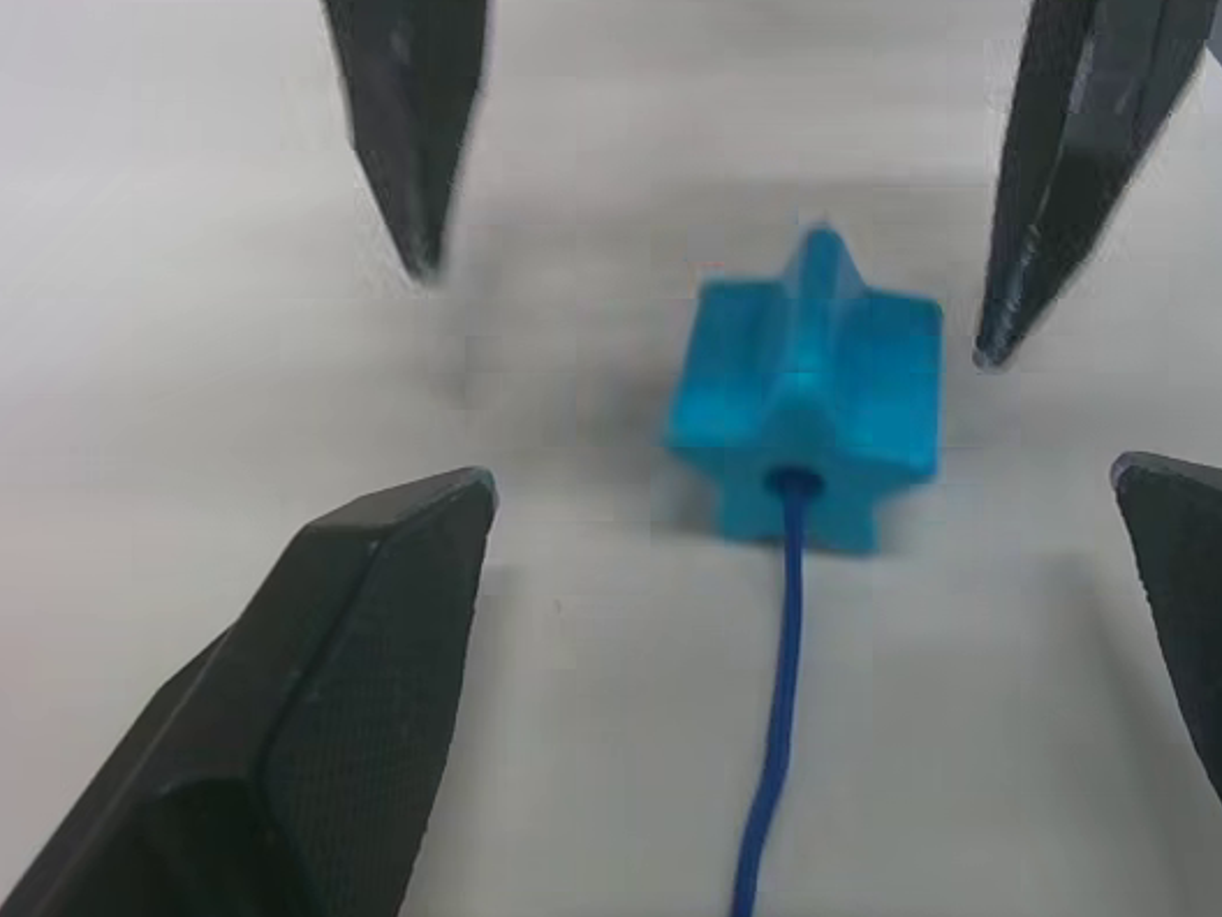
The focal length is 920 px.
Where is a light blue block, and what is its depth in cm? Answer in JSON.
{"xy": [813, 364], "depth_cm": 9.5}
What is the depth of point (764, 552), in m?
0.11
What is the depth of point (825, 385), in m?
0.10
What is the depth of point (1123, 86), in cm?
9.3
